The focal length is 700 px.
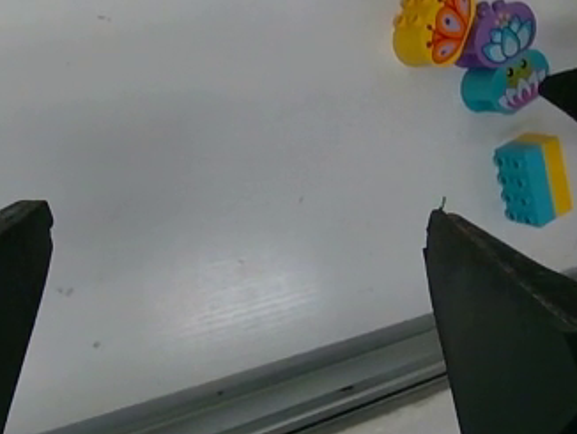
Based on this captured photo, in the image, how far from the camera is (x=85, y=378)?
42.7 centimetres

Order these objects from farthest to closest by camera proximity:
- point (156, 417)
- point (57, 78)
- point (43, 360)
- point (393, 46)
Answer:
point (393, 46) > point (156, 417) > point (43, 360) > point (57, 78)

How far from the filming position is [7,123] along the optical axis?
14.79 inches

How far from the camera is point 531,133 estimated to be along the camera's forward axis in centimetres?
57.5

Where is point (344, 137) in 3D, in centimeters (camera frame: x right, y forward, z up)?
(3.9, 48.7, 5.6)

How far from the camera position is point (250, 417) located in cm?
50.2

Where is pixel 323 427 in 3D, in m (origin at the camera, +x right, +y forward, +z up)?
(0.025, 0.527, -0.153)

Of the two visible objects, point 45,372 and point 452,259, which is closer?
point 452,259

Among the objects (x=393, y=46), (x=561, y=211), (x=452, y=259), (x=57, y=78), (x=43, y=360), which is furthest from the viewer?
(x=561, y=211)

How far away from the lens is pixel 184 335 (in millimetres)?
455

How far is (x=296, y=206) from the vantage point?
478 millimetres

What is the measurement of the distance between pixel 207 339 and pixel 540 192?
0.281 metres

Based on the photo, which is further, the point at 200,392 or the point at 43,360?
the point at 200,392

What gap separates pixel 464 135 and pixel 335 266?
0.148 m

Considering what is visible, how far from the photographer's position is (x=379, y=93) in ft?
1.624

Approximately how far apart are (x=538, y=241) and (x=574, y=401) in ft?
1.816

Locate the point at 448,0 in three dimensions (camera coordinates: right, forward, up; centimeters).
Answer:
(11.1, 47.1, 14.9)

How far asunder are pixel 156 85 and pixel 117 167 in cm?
5.4

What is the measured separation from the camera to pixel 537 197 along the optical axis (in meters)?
0.549

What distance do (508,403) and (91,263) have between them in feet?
1.133

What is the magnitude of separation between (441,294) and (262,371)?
0.367m

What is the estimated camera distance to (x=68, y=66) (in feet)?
1.264
